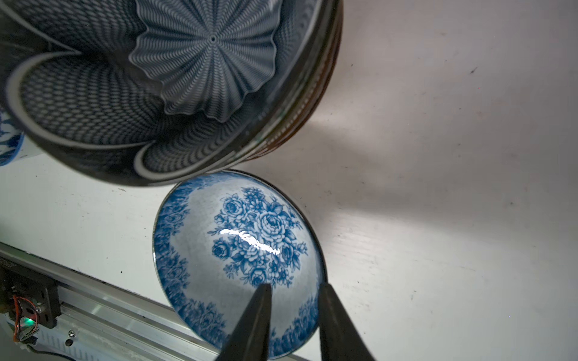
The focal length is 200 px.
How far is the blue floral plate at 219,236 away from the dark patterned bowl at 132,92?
approximately 4.4 in
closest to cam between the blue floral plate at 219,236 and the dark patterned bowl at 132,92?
the dark patterned bowl
